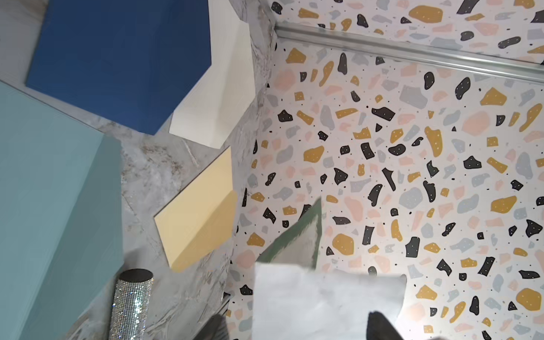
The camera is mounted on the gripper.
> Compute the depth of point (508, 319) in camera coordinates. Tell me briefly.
Looks like 57.2 cm.
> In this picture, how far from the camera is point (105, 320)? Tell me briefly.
Roughly 32.9 cm from the viewpoint.
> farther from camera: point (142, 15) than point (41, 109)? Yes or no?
yes
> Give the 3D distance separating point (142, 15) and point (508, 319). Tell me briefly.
My estimate is 96.1 cm.
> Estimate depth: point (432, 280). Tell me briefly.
The depth is 61.7 cm.
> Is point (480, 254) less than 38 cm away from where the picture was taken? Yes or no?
no
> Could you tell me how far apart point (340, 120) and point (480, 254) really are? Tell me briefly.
I get 49.4 cm.
